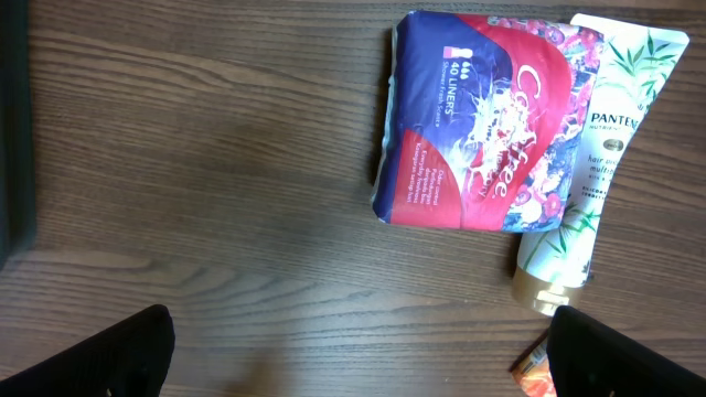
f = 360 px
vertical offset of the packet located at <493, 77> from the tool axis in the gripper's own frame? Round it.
2 inches up
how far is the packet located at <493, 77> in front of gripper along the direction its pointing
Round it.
about 6 inches
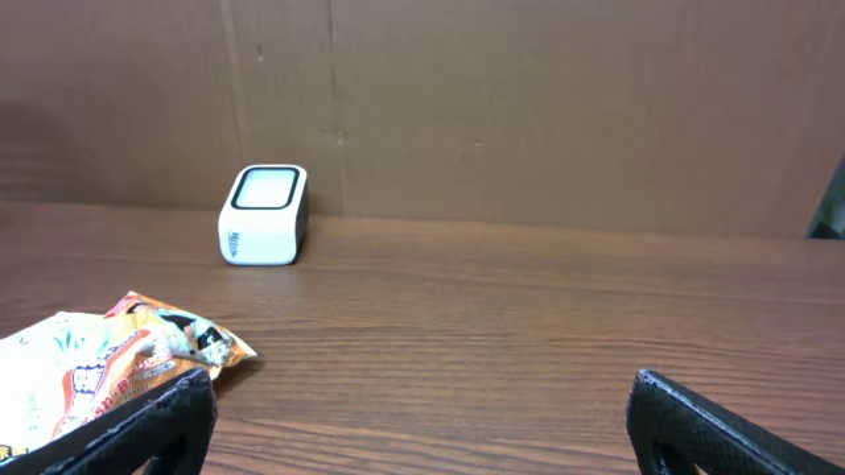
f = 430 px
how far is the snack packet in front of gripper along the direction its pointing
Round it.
about 6 inches
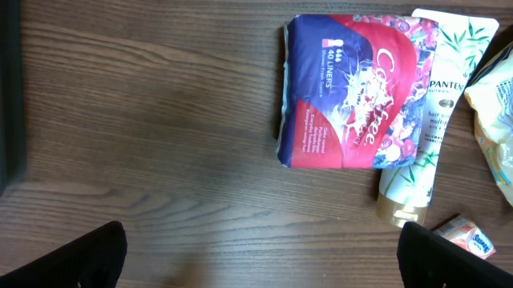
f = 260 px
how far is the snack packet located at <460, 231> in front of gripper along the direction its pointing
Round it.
about 6 inches
